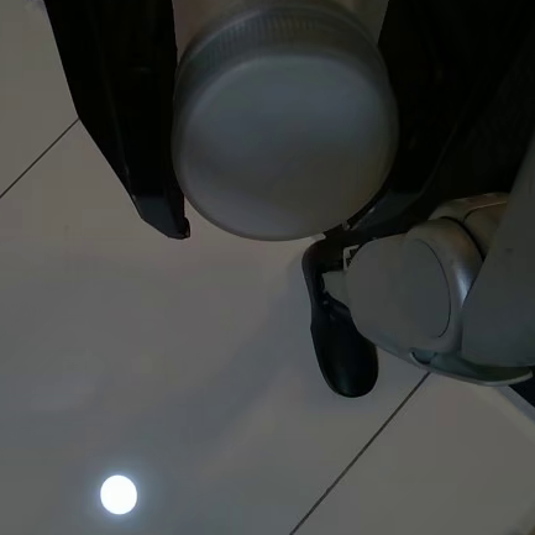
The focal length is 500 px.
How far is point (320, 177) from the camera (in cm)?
8.4
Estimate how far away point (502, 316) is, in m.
0.22
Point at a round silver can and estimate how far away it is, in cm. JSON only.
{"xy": [284, 114], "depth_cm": 7.5}
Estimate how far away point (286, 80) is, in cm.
7.1
